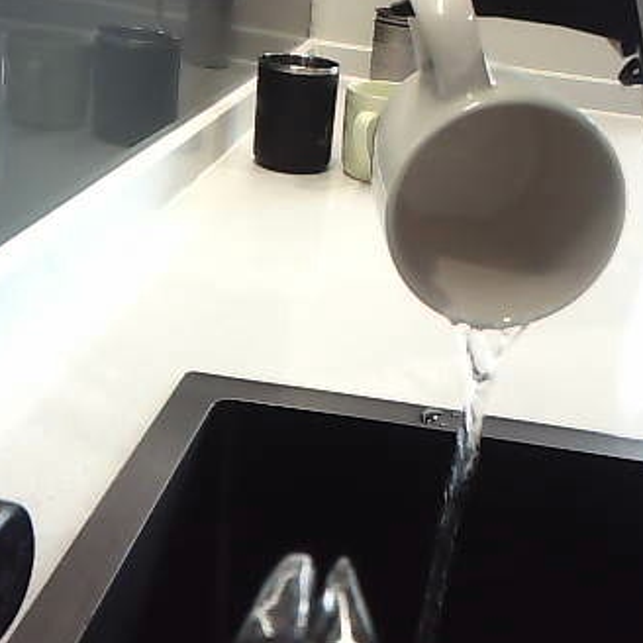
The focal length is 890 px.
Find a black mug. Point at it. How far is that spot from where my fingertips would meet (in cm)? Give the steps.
Where the fingertips would meet: at (317, 600), depth ≈ 9.5 cm
Black mug: at (298, 85), depth ≈ 88.3 cm
Ahead = object depth − fingertip depth = 88.3 − 9.5 = 78.8 cm
Right of the fingertips ≈ -9.6 cm
Down from the fingertips ≈ -19.5 cm
Total distance = √(ahead² + right² + down²) = √(78.8² + (-9.6)² + (-19.5)²) = 81.7 cm
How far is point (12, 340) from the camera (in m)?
0.531
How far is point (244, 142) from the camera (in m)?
1.015
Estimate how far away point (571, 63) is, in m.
1.386
